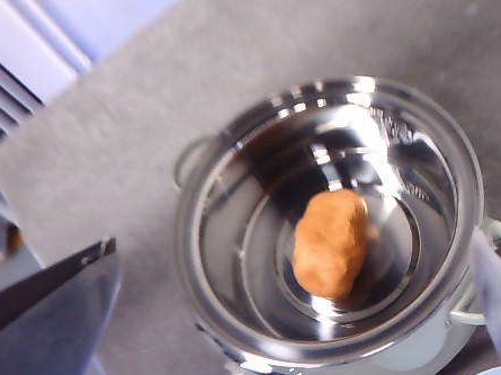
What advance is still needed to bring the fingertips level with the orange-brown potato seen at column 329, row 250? 218 mm
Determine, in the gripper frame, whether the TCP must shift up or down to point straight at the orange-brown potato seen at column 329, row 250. down
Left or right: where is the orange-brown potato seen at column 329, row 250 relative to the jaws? right
